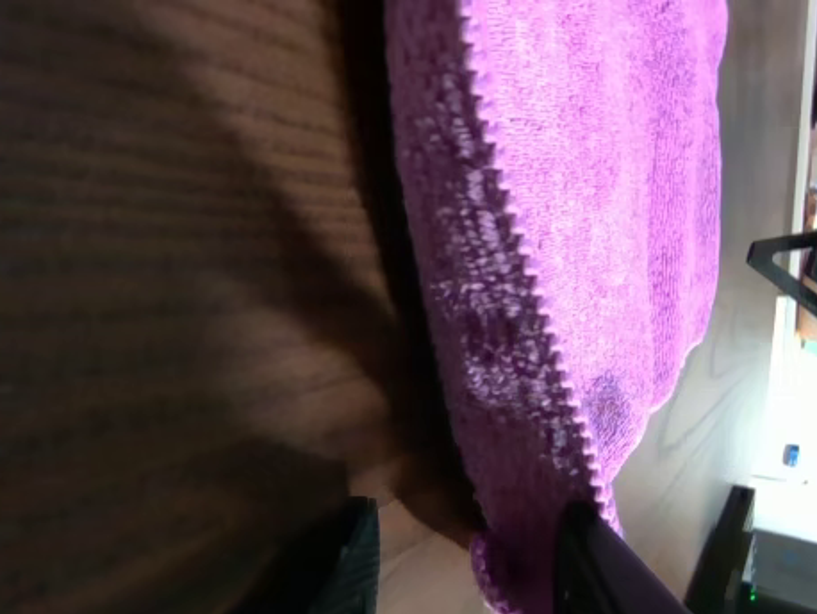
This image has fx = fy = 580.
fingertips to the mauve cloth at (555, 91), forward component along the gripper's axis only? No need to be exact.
~0.08 m
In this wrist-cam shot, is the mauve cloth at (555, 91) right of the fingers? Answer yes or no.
Yes
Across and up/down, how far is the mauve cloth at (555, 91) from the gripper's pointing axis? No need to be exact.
0.02 m to the right / 0.06 m up
